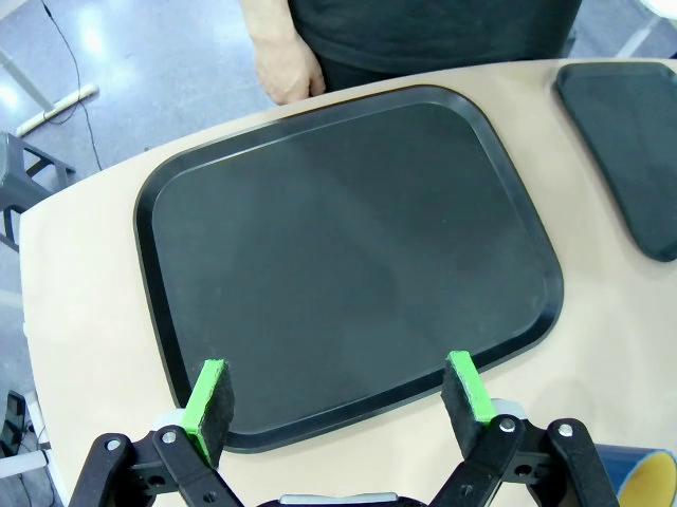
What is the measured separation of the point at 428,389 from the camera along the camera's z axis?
0.905 ft

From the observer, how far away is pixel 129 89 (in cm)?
136.6

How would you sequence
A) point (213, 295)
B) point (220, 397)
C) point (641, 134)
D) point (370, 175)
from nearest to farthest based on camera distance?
point (220, 397)
point (213, 295)
point (370, 175)
point (641, 134)

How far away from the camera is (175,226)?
31.9 centimetres

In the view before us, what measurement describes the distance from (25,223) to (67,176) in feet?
4.136

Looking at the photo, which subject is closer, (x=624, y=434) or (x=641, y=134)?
(x=624, y=434)

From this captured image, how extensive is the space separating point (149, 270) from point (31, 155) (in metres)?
1.653

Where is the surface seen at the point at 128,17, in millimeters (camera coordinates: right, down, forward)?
(-1073, -1253, 1477)

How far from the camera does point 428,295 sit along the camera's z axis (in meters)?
0.308

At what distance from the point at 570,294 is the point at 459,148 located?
17.5 cm

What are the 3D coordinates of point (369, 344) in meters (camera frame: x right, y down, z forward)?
(0.026, 0.067, 0.298)

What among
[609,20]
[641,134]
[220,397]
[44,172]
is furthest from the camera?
[609,20]

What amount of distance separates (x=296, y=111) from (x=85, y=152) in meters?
1.421

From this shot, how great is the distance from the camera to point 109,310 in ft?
0.994

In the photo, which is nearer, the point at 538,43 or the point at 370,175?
the point at 370,175

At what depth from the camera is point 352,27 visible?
0.373m

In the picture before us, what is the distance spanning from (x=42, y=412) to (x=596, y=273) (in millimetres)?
565

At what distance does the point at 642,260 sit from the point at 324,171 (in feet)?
1.161

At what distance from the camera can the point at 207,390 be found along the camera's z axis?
11.1 cm

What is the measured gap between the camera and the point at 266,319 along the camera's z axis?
30.1 centimetres

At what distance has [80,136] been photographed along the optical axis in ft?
4.323

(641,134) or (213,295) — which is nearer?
(213,295)

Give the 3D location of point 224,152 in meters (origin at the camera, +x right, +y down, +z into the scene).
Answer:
(-0.104, -0.100, 0.335)
